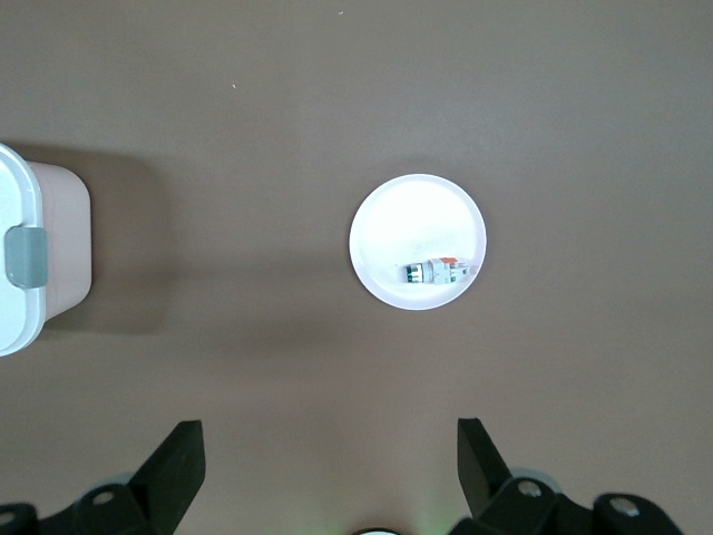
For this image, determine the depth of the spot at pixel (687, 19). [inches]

21.5 in

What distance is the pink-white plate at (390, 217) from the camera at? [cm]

59.1 cm

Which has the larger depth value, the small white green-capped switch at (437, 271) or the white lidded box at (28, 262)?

the small white green-capped switch

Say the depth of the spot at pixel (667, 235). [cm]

59.5 cm

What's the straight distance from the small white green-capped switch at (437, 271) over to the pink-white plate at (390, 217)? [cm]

9.7 cm

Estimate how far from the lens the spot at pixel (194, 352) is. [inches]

24.9 in

